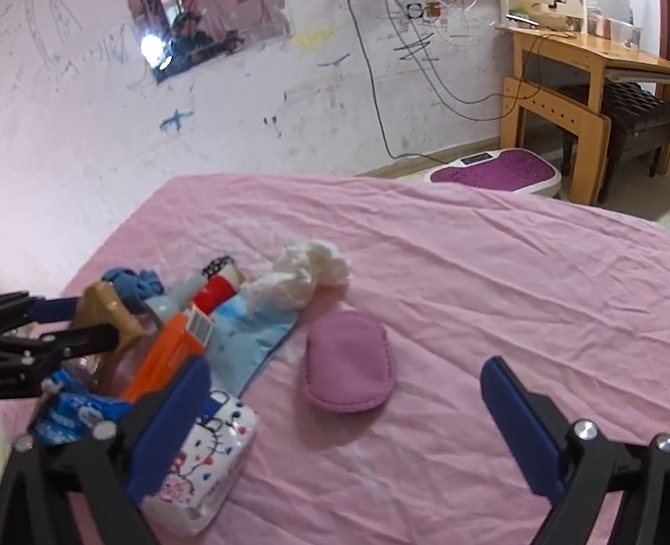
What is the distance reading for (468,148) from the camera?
5.246 feet

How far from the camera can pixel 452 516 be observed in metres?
0.110

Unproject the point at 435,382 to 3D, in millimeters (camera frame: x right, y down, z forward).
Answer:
(51, 56, 159)

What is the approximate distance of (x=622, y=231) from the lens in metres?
0.190

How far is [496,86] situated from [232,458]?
184.5cm

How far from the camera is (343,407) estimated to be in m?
0.148

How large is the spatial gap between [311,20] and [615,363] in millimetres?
1400

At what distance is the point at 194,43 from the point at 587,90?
1747mm

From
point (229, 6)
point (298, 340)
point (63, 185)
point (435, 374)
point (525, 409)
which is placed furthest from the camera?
point (63, 185)

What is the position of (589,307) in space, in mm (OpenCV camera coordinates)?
(156, 22, 161)

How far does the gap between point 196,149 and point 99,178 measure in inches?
19.05

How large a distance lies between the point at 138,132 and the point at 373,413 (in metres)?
1.440

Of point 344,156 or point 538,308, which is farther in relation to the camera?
point 344,156

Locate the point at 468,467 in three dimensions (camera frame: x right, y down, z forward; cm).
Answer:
(6.0, 8.9, 12.4)

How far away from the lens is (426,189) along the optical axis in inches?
10.57

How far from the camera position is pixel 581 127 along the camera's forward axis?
1.036m

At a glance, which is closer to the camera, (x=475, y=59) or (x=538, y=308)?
(x=538, y=308)

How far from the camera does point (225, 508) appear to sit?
129 millimetres

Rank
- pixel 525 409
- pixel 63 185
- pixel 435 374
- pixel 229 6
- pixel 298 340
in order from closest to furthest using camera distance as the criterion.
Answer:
pixel 525 409
pixel 435 374
pixel 298 340
pixel 229 6
pixel 63 185

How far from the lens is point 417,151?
5.092ft

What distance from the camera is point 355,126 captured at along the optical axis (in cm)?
139.5

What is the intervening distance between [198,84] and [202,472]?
1.365 metres

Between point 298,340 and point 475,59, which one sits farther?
point 475,59
